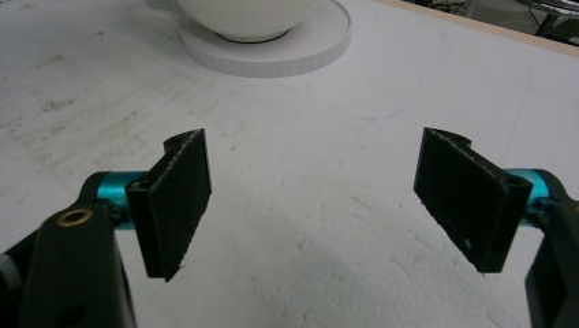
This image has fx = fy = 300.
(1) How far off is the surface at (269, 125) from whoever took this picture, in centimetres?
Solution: 20.8 centimetres.
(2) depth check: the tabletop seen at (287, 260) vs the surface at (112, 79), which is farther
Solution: The surface at (112, 79).
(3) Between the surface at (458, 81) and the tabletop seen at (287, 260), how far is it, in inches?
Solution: 8.4 inches.
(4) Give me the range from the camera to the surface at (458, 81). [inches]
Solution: 9.8 inches.
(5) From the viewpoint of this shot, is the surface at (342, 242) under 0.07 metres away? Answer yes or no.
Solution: No.
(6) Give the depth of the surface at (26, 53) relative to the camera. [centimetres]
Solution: 27.2 centimetres.
